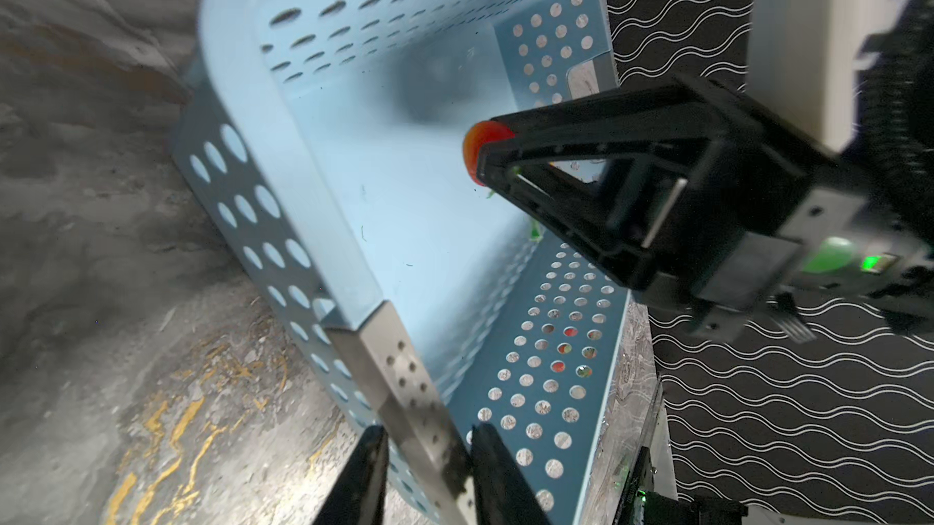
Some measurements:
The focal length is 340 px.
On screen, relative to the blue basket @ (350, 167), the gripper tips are lower.
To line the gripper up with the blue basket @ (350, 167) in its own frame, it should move 41 mm to the left and 47 mm up.
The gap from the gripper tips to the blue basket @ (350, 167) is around 123 mm.
